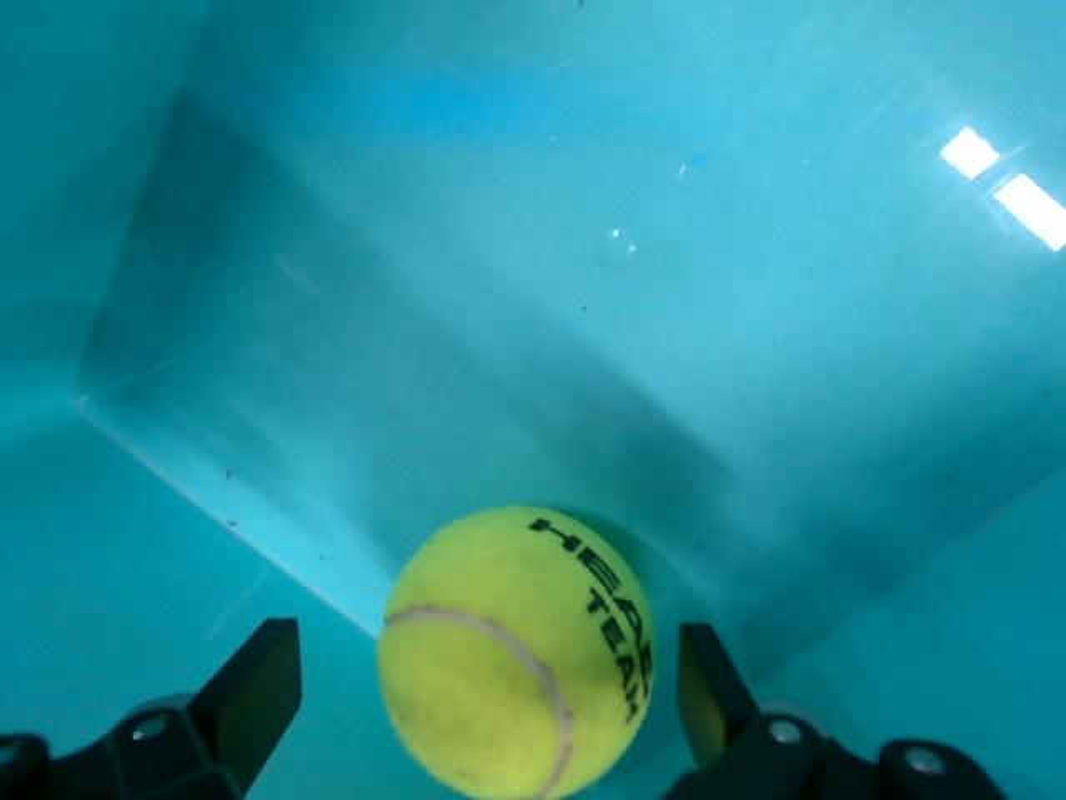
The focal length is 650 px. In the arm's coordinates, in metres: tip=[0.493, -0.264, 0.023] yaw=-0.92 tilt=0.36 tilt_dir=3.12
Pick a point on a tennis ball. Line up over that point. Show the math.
Tennis ball: at (517, 645)
Where the gripper would land: (494, 637)
Error right in the picture ~ 0.013 m
Error up in the picture ~ 0.025 m
Picture right, in the arm's axes = (cos(yaw), sin(yaw)) = (cos(-0.92), sin(-0.92)) = (0.606, -0.796)
Picture up, in the arm's axes = (-sin(yaw), cos(yaw)) = (0.796, 0.606)
Move = error right * picture right + error up * picture up = 0.013 * (0.606, -0.796) + 0.025 * (0.796, 0.606) = (0.028, 0.005) m
Goal = tip + move = (0.493, -0.264) + (0.028, 0.005) = (0.521, -0.259) m
Distance to move = sqrt(0.028**2 + 0.005**2) = 0.028 m
Lined up already (within 0.02 m)? 0.028 >= 0.02, so no
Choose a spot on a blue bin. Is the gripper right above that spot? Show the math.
Blue bin: at (693, 275)
Where the gripper would land: (494, 637)
Error right in the picture ~ 0.042 m
Error up in the picture ~ 0.090 m
Picture right, in the arm's axes = (cos(yaw), sin(yaw)) = (cos(-0.92), sin(-0.92)) = (0.606, -0.796)
Picture up, in the arm's axes = (-sin(yaw), cos(yaw)) = (0.796, 0.606)
Move = error right * picture right + error up * picture up = 0.042 * (0.606, -0.796) + 0.090 * (0.796, 0.606) = (0.097, 0.021) m
Goal = tip + move = (0.493, -0.264) + (0.097, 0.021) = (0.590, -0.243) m
Distance to move = sqrt(0.097**2 + 0.021**2) = 0.099 m
Lined up (within 0.02 m)? 0.099 >= 0.02, so no
